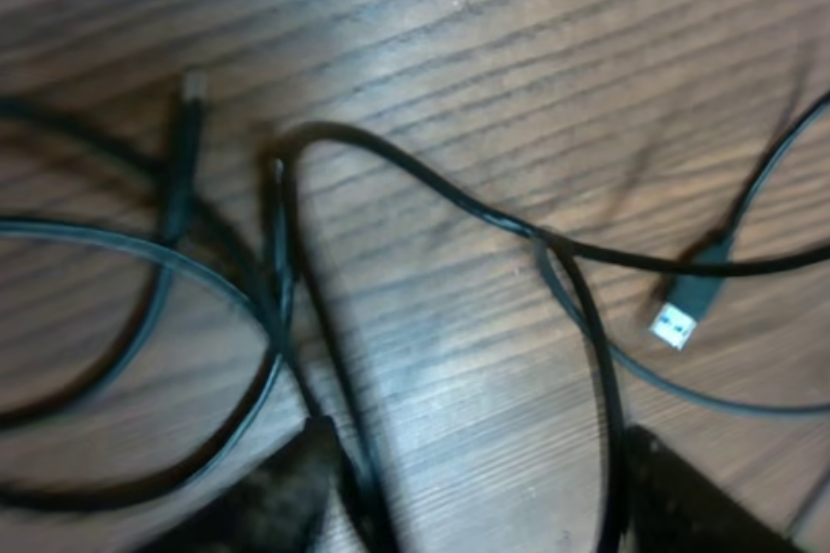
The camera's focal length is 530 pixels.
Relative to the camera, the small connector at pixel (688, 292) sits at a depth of 20.0 cm.
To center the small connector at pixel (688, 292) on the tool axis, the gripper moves 7.7 cm to the right and 2.7 cm down.
